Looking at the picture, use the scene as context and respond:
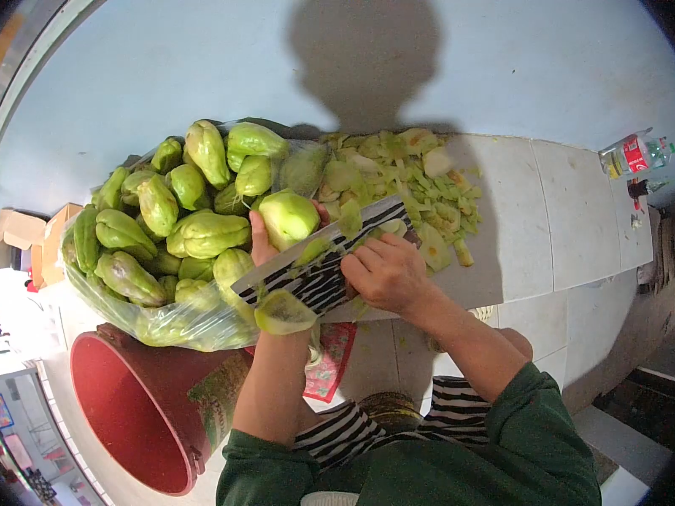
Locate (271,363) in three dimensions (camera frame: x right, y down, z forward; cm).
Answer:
(-7.4, 12.6, 26.8)

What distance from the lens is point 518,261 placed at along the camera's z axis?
0.484 m

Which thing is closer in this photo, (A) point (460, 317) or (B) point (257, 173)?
(A) point (460, 317)

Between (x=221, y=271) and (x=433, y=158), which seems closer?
(x=221, y=271)

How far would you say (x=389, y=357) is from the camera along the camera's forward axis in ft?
2.654

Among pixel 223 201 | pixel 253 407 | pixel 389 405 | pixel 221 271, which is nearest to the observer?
pixel 253 407

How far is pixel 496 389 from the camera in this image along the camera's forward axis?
254 millimetres

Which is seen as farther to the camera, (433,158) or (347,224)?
(433,158)

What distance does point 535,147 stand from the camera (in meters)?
0.489

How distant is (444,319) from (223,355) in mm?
573

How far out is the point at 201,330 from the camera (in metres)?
0.359

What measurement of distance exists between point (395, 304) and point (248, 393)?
208 mm

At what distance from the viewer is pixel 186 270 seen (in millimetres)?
424

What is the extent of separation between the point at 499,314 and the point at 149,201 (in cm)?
102.3

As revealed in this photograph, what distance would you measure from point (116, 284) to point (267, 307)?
0.281 m

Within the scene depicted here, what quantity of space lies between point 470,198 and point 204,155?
52.7cm

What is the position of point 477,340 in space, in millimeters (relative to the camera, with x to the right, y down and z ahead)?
(168, 105, 265)

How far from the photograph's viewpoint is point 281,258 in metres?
0.262

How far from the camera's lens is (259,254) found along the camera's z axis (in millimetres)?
277

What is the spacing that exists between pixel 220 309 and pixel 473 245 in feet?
1.644

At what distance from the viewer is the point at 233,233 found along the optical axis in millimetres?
390

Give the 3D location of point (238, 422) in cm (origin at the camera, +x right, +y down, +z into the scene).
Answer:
(-12.4, 21.7, 26.1)

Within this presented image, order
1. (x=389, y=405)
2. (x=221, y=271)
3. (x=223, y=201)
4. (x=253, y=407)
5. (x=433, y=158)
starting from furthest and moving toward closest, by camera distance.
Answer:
(x=389, y=405) > (x=433, y=158) > (x=223, y=201) > (x=221, y=271) > (x=253, y=407)
